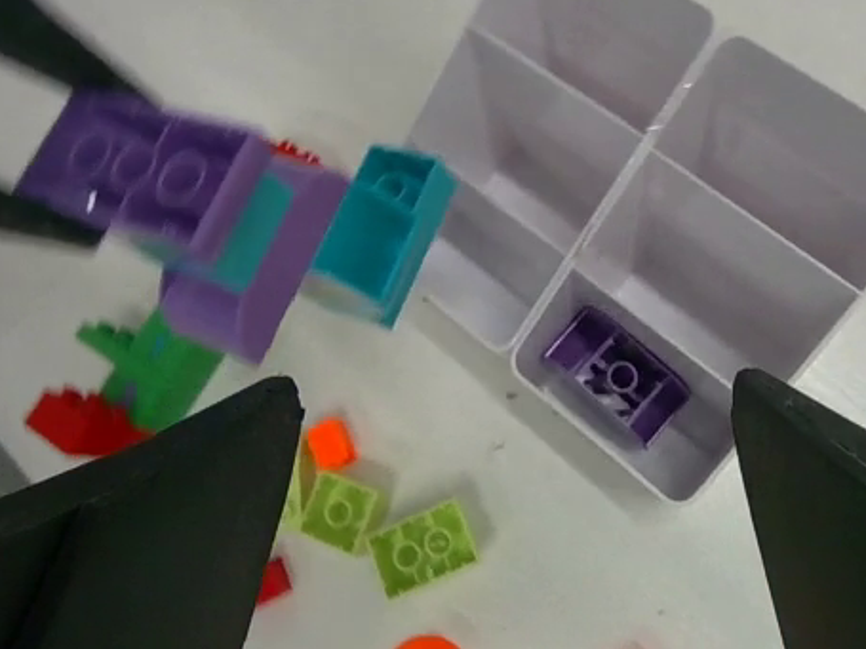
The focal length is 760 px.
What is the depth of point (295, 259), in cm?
21.4
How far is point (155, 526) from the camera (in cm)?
9.5
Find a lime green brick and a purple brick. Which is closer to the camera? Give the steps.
Lime green brick: at (429, 545), depth: about 35.1 cm
Purple brick: at (145, 172), depth: about 18.4 cm
Depths: 18.4 < 35.1
Answer: purple brick
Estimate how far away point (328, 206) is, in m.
0.219
